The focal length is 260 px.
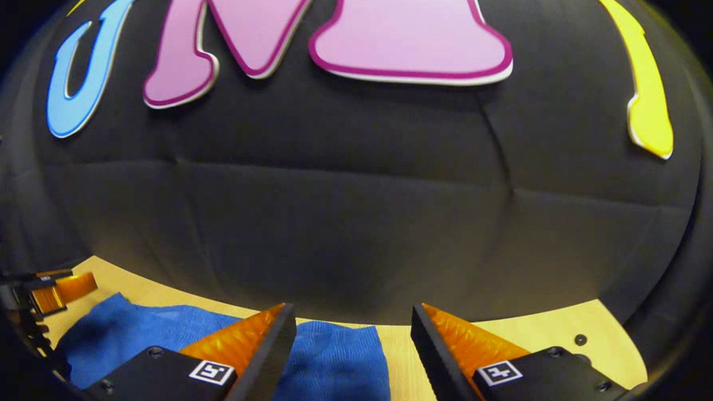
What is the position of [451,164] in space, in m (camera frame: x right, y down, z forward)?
(0.072, -0.031, 0.182)

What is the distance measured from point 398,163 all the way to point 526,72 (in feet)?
0.445

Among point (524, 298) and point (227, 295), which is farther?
point (227, 295)

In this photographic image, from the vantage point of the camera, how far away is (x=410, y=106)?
0.545 feet

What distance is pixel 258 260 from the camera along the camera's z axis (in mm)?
254

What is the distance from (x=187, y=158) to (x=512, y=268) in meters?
0.354

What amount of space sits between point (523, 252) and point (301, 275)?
0.233m

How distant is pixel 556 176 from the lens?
0.170m

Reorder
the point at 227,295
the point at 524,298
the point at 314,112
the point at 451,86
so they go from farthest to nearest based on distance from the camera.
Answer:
the point at 227,295 → the point at 524,298 → the point at 314,112 → the point at 451,86

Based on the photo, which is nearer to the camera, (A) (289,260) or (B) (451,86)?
(B) (451,86)

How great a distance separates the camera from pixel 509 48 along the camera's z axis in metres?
0.129

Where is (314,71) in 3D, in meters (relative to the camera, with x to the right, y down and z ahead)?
(-0.030, -0.106, 0.161)

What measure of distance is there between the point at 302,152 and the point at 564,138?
0.220 m

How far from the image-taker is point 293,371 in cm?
21.0

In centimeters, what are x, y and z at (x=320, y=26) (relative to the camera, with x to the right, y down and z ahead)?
(-2.6, -14.4, 14.4)

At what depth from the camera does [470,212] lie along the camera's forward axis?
0.199 m

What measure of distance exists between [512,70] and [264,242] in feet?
0.916

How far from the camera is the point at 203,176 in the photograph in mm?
214

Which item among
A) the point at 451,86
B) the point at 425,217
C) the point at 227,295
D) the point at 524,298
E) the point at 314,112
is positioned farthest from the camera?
the point at 227,295

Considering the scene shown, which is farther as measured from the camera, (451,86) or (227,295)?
(227,295)

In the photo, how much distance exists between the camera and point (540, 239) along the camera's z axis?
0.202 metres

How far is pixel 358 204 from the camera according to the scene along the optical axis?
20.8cm

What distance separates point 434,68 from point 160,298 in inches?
19.86
